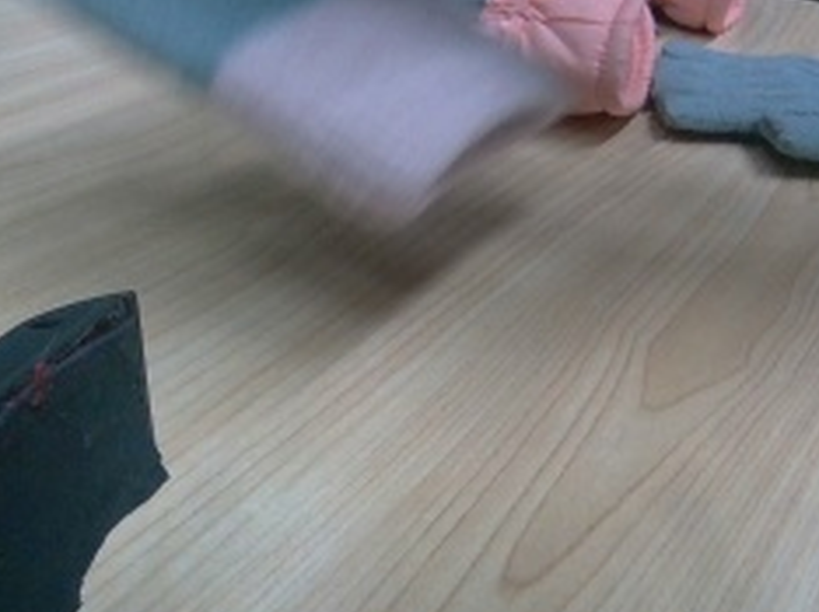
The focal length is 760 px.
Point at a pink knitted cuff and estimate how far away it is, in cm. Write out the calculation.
Pixel: (372, 82)
Edge pixels: (305, 7), (461, 163)
Apparent size = √((461 − 305)² + (163 − 7)²) = 221 px
Real size ≈ 5.0 cm
Distance from the camera = focal length × real size / apparent size = 760 × 5.0 / 221 = 17.2 cm
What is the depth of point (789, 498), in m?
0.157
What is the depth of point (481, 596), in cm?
13.7
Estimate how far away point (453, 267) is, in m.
0.220
